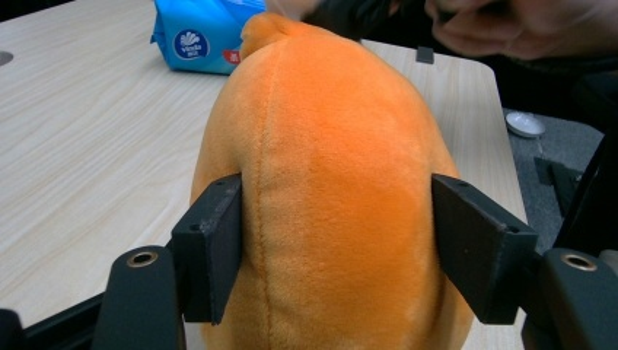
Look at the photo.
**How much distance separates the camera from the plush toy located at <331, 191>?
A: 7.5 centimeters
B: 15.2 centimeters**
A

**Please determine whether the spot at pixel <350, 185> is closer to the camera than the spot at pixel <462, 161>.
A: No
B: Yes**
B

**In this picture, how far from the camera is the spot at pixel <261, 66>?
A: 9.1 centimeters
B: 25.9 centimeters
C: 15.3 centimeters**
A

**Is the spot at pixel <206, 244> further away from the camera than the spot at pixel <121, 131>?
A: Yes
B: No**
B

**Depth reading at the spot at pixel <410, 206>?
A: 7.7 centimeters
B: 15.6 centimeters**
A

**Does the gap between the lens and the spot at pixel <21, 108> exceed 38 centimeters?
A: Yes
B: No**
B

